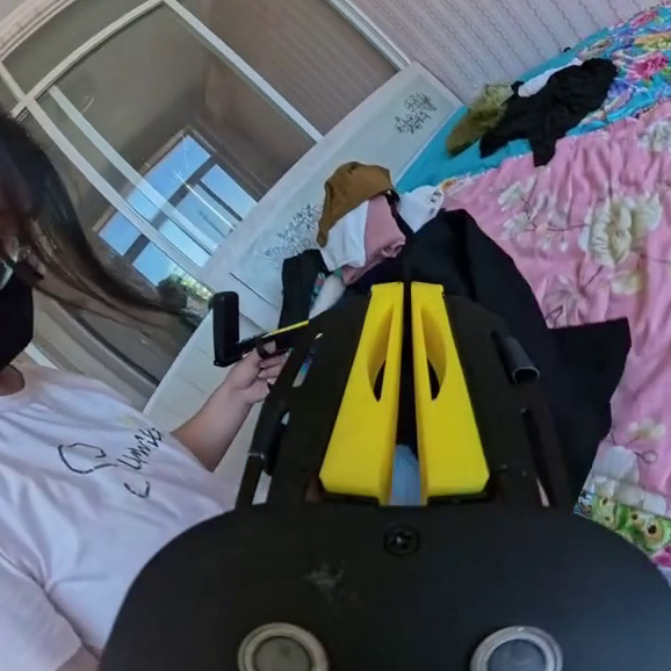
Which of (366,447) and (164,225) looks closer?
(366,447)

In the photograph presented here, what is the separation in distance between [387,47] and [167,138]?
1.405 meters

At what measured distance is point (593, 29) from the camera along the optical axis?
2.326 ft

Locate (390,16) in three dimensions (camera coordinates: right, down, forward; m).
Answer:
(0.223, -1.831, 1.299)

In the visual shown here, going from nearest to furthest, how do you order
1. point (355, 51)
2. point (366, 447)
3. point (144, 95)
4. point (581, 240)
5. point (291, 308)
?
point (366, 447)
point (581, 240)
point (291, 308)
point (144, 95)
point (355, 51)

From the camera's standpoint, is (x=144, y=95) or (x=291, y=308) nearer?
(x=291, y=308)

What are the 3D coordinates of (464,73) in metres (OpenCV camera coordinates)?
(0.693, -1.510, 1.388)

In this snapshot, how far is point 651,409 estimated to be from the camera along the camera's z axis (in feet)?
0.729

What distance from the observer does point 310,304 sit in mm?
995

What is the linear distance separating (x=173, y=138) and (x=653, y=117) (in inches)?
69.34

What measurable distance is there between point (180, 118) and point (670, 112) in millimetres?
1809

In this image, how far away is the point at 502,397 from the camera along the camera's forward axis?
7.1 centimetres

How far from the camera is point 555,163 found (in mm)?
546

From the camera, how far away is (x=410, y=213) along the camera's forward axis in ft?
2.834

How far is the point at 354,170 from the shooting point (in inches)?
32.96

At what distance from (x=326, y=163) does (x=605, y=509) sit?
1549mm

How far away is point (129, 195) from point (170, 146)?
30.3 cm

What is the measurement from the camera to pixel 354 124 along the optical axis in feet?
4.636

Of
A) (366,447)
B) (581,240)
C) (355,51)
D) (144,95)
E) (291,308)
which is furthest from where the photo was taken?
(355,51)

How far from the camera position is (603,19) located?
0.633 m

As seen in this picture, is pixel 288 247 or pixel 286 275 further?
pixel 288 247

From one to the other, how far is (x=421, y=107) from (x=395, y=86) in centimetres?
19.6

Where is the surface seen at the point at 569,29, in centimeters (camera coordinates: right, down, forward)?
(101.7, -139.8, 79.0)
